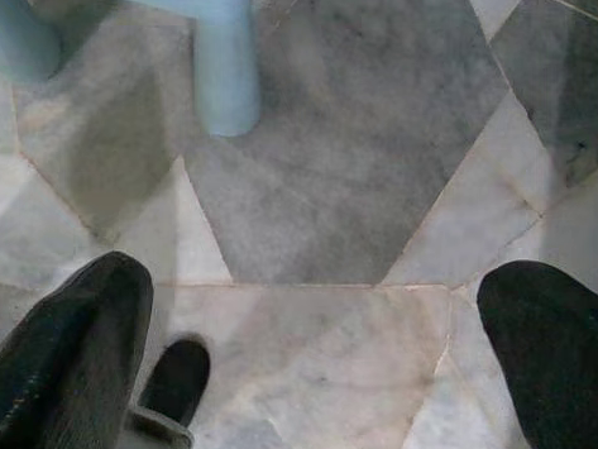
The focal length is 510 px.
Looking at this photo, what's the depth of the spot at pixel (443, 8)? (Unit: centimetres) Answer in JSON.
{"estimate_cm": 76.4}

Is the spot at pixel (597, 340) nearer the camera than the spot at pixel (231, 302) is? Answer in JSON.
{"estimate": true}

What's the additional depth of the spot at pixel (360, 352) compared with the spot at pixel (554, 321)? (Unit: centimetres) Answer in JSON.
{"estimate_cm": 60.3}

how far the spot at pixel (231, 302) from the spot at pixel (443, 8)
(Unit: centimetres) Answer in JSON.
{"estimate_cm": 51.8}

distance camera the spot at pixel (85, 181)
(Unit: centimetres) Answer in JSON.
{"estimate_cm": 65.2}

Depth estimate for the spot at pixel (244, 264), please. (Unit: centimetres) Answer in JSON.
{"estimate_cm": 67.1}

